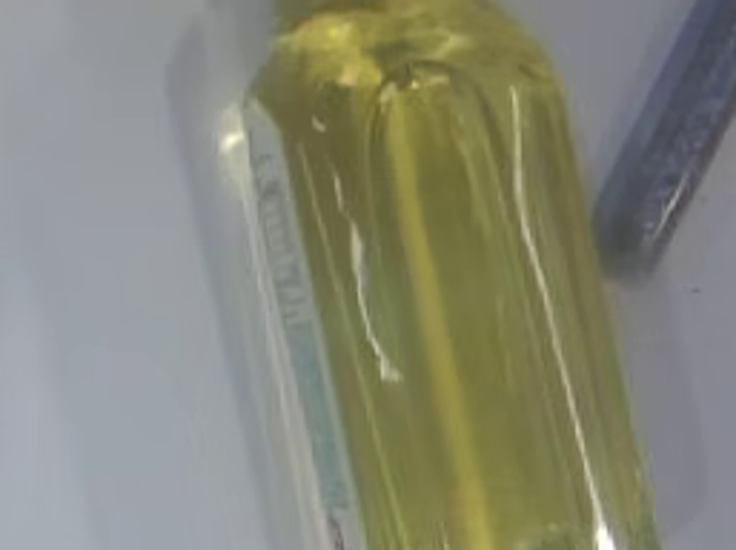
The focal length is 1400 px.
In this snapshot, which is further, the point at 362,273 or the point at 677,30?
the point at 677,30

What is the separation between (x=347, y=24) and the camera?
27.7cm

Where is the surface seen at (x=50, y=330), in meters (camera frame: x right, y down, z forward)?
(-0.071, 0.012, 0.312)

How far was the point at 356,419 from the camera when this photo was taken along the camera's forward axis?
27.2cm

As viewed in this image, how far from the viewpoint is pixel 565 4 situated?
339 mm

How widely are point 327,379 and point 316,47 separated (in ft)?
0.212

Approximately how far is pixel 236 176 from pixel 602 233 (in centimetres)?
8.6

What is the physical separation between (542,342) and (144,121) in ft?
0.350

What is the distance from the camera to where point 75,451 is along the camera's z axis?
31.1cm

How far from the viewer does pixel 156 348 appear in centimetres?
31.6

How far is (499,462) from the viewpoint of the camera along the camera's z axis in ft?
0.886

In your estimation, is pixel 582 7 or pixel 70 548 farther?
pixel 582 7

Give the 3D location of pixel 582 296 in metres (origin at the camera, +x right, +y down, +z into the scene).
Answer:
(0.042, 0.004, 0.279)

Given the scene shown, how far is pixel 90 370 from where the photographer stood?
0.313 metres

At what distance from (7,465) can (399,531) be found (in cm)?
9.5

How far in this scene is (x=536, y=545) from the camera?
270 millimetres

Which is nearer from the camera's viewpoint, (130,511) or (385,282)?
(385,282)

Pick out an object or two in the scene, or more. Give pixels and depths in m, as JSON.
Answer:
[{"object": "bottle", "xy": [453, 316], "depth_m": 0.271}]
